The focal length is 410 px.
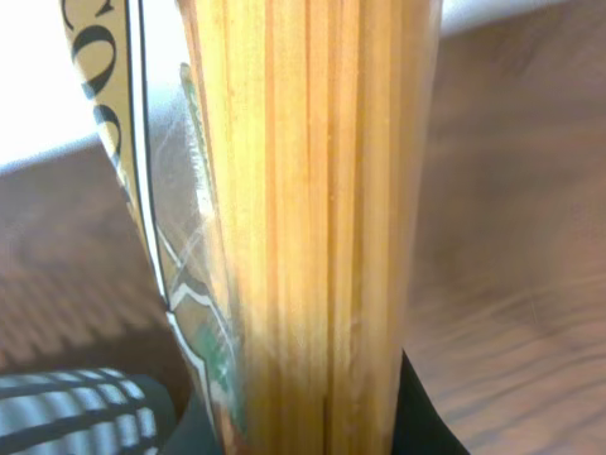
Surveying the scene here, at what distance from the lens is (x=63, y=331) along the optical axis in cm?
43.0

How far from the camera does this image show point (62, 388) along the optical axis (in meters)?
0.278

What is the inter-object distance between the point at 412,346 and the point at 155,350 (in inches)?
9.28

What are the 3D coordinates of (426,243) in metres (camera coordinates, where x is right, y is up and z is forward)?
(0.099, -0.013, 0.324)

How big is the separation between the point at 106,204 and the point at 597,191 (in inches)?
17.69

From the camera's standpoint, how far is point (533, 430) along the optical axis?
0.278 meters

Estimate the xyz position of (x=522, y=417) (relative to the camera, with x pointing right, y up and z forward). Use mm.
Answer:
(156, -135, 282)

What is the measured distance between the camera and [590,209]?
289 mm

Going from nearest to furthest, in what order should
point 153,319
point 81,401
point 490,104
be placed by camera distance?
1. point 81,401
2. point 490,104
3. point 153,319

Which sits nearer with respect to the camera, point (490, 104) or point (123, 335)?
point (490, 104)

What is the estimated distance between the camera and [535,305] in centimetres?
29.0

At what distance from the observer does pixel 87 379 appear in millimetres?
305

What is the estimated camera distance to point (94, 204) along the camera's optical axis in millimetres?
445

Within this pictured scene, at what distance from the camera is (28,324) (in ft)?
1.468

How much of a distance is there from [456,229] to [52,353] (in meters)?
0.414

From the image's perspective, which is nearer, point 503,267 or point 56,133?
point 503,267

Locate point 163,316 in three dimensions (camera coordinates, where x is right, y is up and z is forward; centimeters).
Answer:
(-13.1, -8.4, 39.4)

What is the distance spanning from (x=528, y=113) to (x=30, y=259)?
20.23 inches

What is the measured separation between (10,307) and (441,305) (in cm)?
45.0

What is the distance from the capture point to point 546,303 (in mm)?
288

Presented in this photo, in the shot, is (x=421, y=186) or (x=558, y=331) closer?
(x=558, y=331)

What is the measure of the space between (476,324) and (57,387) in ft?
0.967

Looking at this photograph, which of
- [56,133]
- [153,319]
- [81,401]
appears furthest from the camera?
[56,133]
